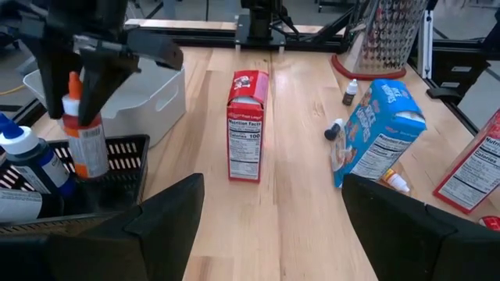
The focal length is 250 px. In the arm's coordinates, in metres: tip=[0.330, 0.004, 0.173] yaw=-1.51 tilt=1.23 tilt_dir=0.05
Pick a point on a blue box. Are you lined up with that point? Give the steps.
Blue box: at (380, 129)
Spot straight below the gripper: below the picture
Offset right in the picture ≈ 0.117 m
Offset up in the picture ≈ 0.125 m
Picture right, in the arm's axes = (cos(yaw), sin(yaw)) = (cos(-1.51), sin(-1.51)) = (0.061, -0.998)
Picture up, in the arm's axes = (-sin(yaw), cos(yaw)) = (0.998, 0.061)
Move = offset right × picture right + offset up × picture up = 0.117 × (0.061, -0.998) + 0.125 × (0.998, 0.061) = (0.132, -0.109) m
Target = tip + move = (0.330, 0.004) + (0.132, -0.109) = (0.462, -0.105) m
Length of the move = √(0.132² + (-0.109)²) = 0.171 m
Lined up (within 0.02 m)? 0.171 ≥ 0.02, so no
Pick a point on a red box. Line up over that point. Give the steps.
Red box: at (248, 126)
Spot straight below the gripper: below the picture
Offset right in the picture ≈ -0.012 m
Offset up in the picture ≈ 0.142 m
Picture right, in the arm's axes = (cos(yaw), sin(yaw)) = (cos(-1.51), sin(-1.51)) = (0.061, -0.998)
Picture up, in the arm's axes = (-sin(yaw), cos(yaw)) = (0.998, 0.061)
Move = offset right × picture right + offset up × picture up = -0.012 × (0.061, -0.998) + 0.142 × (0.998, 0.061) = (0.141, 0.021) m
Target = tip + move = (0.330, 0.004) + (0.141, 0.021) = (0.471, 0.025) m
Length of the move = √(0.141² + 0.021²) = 0.143 m
Lined up before the move (within 0.02 m)? 0.143 ≥ 0.02, so no
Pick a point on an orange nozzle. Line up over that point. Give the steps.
Orange nozzle: at (75, 87)
Spot straight below the gripper: below the picture
Offset right in the picture ≈ -0.181 m
Offset up in the picture ≈ 0.150 m
Picture right, in the arm's axes = (cos(yaw), sin(yaw)) = (cos(-1.51), sin(-1.51)) = (0.061, -0.998)
Picture up, in the arm's axes = (-sin(yaw), cos(yaw)) = (0.998, 0.061)
Move = offset right × picture right + offset up × picture up = -0.181 × (0.061, -0.998) + 0.150 × (0.998, 0.061) = (0.139, 0.190) m
Target = tip + move = (0.330, 0.004) + (0.139, 0.190) = (0.469, 0.194) m
Length of the move = √(0.139² + 0.190²) = 0.235 m
Lined up before the move (within 0.02 m)? 0.235 ≥ 0.02, so no
